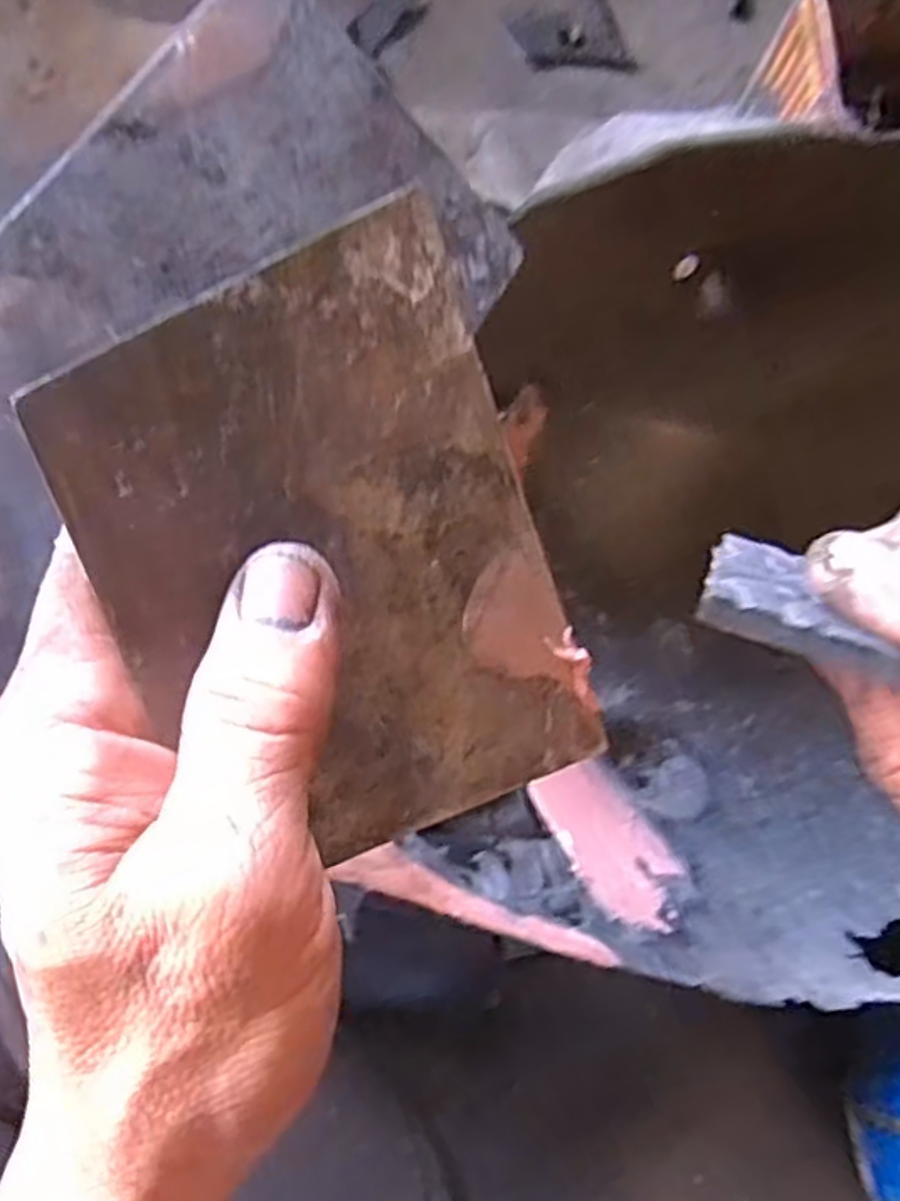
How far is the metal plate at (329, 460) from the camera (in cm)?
18.3
